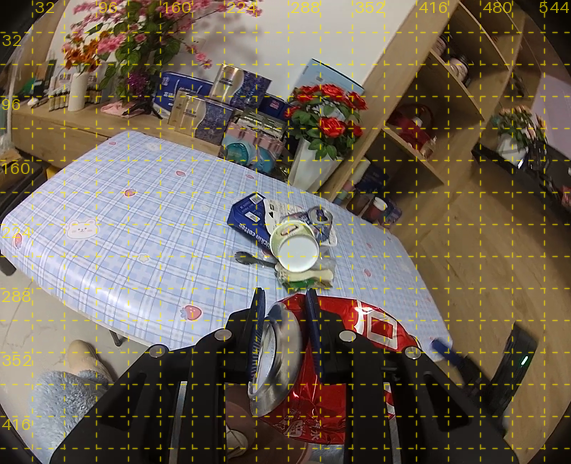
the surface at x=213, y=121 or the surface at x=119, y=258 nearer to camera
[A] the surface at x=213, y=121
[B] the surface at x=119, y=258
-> B
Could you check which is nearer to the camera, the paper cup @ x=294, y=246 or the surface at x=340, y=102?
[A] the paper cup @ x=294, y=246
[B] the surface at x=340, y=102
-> A
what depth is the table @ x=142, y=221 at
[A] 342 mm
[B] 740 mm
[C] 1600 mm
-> A
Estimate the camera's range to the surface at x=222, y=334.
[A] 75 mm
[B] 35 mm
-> A
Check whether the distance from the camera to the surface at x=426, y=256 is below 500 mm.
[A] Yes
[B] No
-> B
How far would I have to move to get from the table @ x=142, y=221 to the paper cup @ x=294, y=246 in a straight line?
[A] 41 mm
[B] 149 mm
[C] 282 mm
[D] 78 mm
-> C
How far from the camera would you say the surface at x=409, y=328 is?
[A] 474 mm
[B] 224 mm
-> A
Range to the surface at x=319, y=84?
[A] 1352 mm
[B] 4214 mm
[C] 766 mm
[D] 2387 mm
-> C
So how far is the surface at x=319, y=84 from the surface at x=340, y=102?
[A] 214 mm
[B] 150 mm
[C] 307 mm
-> C
